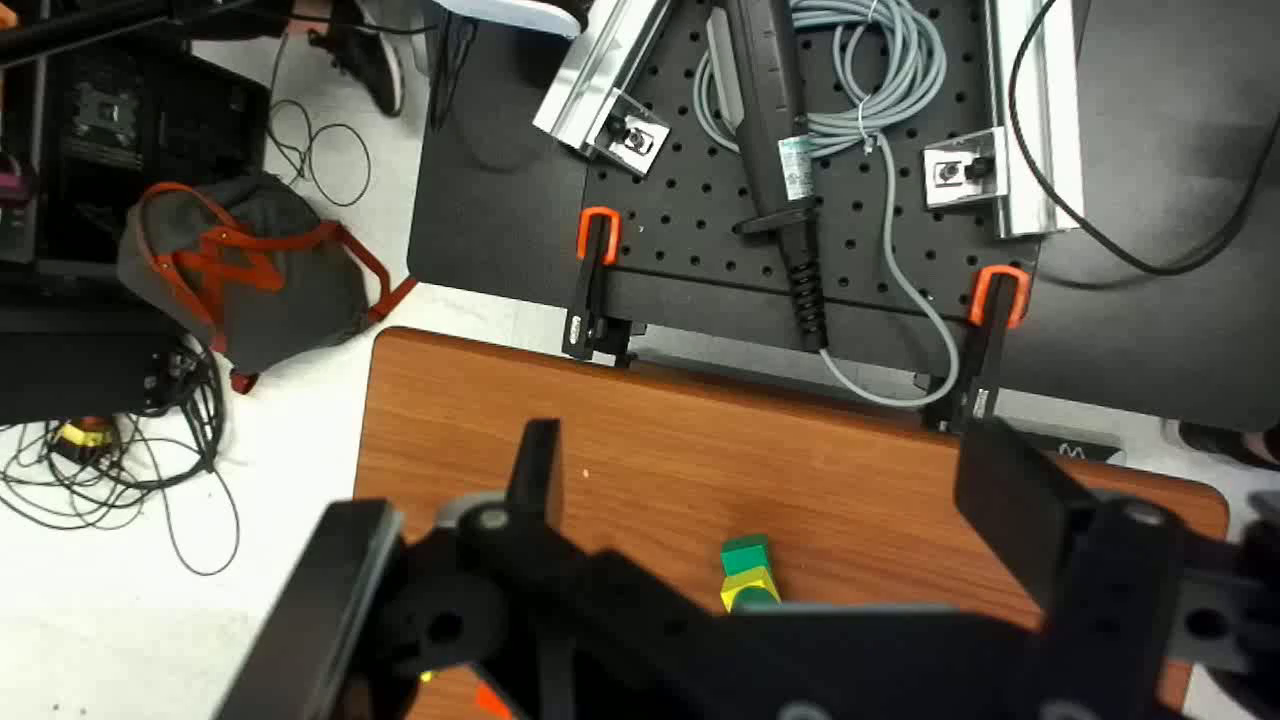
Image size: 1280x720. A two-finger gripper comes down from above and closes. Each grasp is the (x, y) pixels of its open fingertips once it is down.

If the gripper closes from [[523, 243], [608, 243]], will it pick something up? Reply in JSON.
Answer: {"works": false, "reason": "finger_hits_object"}

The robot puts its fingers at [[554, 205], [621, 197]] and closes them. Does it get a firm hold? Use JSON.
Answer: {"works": false, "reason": "slips"}

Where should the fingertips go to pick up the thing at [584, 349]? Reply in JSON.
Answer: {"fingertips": [[572, 280], [620, 287]]}

